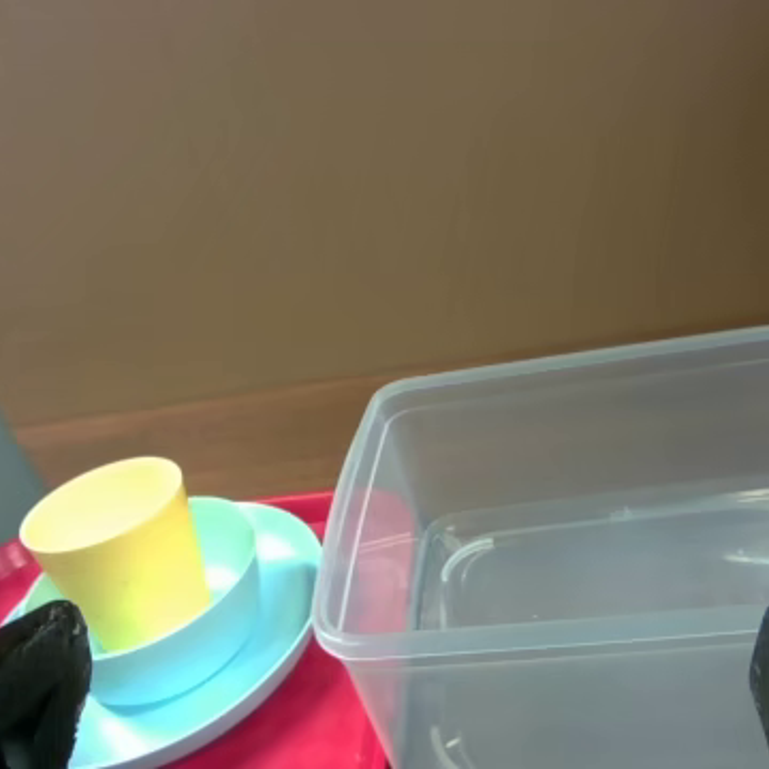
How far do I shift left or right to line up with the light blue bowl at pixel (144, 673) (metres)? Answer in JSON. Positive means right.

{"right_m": -0.13}

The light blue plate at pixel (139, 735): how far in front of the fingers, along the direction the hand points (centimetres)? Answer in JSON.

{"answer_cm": 15}

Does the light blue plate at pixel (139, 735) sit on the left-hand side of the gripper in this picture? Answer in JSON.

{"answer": true}

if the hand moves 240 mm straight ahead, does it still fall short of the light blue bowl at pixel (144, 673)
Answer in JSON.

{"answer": false}

